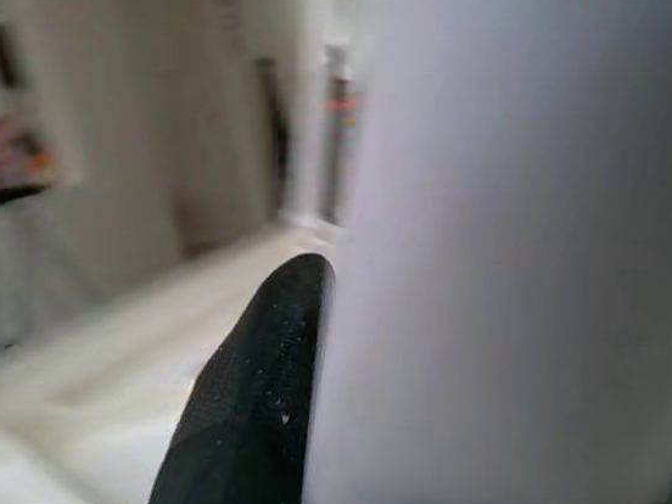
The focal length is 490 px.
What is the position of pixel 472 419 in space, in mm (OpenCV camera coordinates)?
(18, 22, 65)

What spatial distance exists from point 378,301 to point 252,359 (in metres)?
0.019

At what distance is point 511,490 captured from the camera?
6.7 cm

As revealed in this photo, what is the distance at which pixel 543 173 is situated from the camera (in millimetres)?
57

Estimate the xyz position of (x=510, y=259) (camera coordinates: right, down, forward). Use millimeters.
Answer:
(22, 1, 61)

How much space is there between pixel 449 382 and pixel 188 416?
35 mm

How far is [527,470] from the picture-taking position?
0.216 feet

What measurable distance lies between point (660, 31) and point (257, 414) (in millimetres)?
65

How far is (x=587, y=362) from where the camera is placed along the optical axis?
61 mm

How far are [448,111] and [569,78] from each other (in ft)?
0.048

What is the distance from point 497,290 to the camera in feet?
0.202

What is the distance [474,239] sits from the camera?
62 mm

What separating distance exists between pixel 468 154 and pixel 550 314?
0.074 feet

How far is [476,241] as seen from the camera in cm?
6.2

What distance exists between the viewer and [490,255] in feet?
0.201

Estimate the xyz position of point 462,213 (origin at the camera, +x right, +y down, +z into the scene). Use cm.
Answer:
(1.6, -0.5, 6.2)

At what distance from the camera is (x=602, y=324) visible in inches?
2.37
